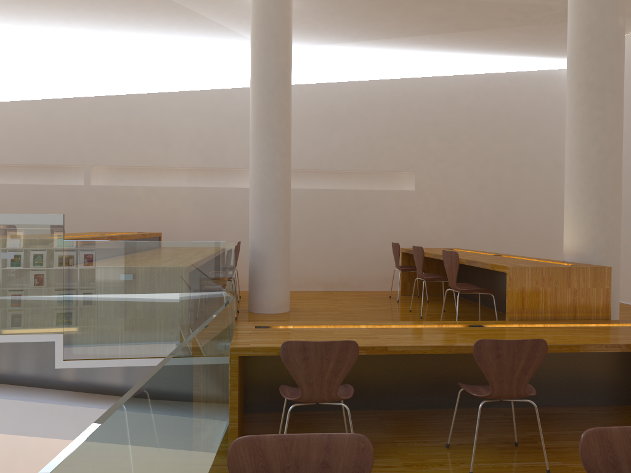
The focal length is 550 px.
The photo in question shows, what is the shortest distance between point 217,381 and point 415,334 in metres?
1.21

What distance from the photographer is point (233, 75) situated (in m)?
7.38

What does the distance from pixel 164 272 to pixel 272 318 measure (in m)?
1.76

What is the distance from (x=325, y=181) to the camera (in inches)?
300

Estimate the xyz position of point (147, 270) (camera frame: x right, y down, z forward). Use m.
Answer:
(-1.10, 0.22, 3.58)

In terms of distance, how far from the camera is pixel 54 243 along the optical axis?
11.4 ft

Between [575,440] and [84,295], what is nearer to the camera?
[575,440]

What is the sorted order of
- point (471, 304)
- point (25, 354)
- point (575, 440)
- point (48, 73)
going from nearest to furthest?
point (575, 440) → point (25, 354) → point (471, 304) → point (48, 73)

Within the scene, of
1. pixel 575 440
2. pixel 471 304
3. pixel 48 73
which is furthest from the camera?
pixel 48 73

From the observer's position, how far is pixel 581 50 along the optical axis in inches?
174

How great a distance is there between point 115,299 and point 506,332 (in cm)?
250

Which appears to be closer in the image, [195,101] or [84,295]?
[84,295]

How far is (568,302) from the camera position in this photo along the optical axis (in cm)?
389

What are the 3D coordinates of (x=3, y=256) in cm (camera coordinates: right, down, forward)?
(-196, 13, 344)

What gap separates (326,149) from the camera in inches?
291

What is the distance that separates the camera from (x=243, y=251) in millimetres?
7317

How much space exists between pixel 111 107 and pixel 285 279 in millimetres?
3545

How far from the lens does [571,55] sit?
451 centimetres

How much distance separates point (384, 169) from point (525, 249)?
2.29 meters

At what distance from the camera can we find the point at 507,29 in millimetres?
6357

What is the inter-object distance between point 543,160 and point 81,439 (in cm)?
758

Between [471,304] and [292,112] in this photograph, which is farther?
[292,112]

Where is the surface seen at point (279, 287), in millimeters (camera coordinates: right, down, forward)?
(-362, 511, 5491)
